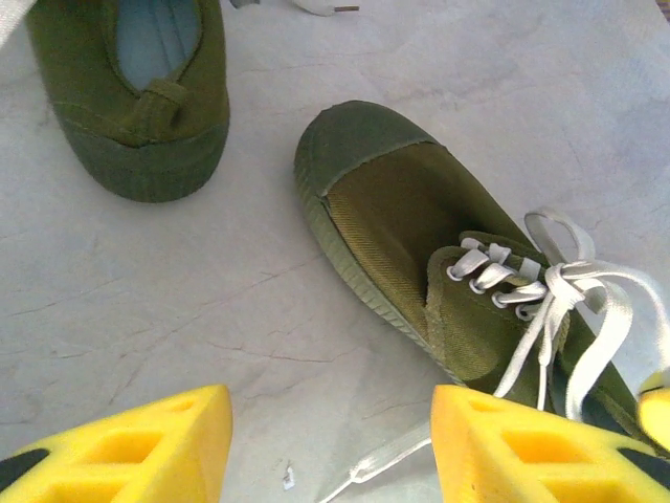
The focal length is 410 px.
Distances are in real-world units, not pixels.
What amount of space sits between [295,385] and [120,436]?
0.421 ft

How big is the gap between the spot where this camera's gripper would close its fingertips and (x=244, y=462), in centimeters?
10.6

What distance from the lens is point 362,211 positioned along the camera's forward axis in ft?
0.63

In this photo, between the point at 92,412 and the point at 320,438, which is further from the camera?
the point at 320,438

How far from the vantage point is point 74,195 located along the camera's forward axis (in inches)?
7.35

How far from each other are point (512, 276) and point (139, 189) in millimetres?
167

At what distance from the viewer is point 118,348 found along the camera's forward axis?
0.17m

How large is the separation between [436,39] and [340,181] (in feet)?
0.66

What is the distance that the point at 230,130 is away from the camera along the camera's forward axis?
228mm

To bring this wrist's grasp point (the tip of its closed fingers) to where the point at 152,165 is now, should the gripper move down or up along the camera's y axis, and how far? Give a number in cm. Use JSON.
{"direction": "up", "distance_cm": 7.0}

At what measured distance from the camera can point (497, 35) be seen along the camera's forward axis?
1.172 feet

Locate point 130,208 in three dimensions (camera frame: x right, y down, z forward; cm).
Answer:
(-9.4, -2.1, 19.4)

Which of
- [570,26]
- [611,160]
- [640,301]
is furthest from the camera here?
[570,26]

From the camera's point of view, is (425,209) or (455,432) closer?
(455,432)

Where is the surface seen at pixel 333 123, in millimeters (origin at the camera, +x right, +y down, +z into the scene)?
(2, -65, 205)

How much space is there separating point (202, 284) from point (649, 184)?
0.39m

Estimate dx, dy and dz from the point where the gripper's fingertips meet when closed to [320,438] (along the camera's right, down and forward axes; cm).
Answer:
(-0.5, 5.1, 9.7)

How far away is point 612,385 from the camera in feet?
0.65

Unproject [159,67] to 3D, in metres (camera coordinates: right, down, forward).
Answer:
(-0.081, -0.089, 0.196)

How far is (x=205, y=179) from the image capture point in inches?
7.77

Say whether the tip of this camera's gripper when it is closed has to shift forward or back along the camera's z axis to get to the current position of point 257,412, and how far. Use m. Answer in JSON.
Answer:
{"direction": "forward", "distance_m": 0.091}

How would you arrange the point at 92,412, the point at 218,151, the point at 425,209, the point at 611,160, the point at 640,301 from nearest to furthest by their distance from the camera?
the point at 92,412, the point at 218,151, the point at 425,209, the point at 640,301, the point at 611,160

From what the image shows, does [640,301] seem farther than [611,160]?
No

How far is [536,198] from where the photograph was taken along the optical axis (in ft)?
0.99

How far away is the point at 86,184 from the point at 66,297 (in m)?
0.05

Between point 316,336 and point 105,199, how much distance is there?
12.0cm

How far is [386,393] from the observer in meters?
0.21
